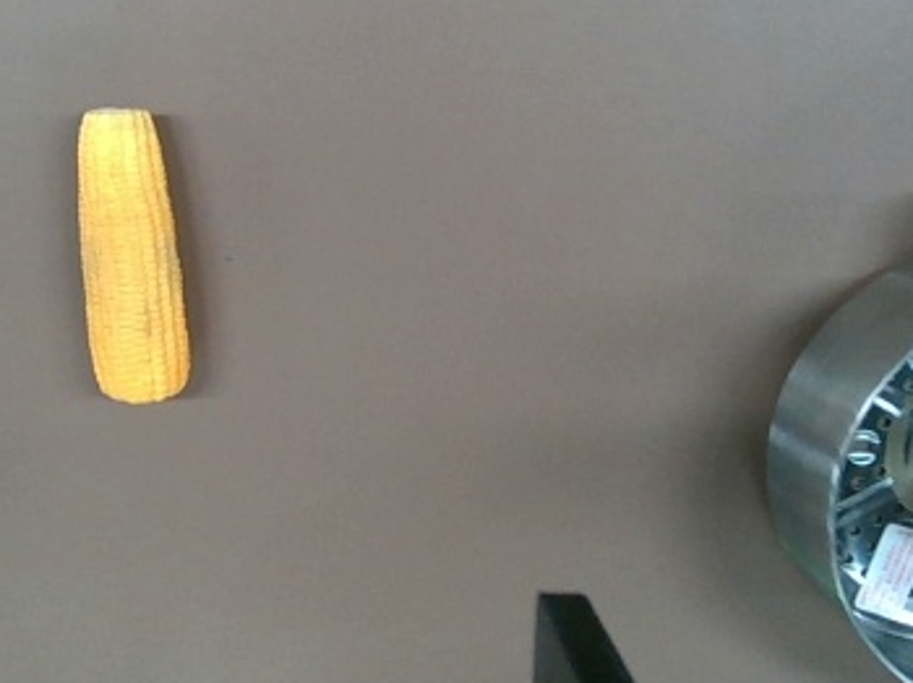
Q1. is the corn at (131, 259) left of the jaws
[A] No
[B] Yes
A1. B

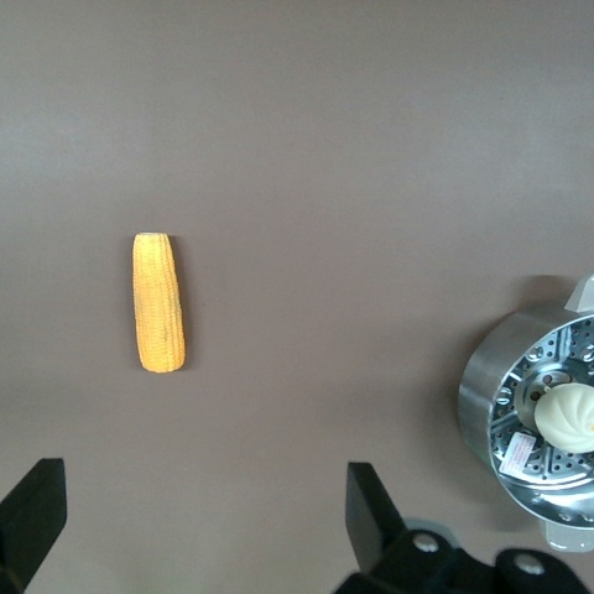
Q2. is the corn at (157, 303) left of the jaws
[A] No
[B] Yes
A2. B

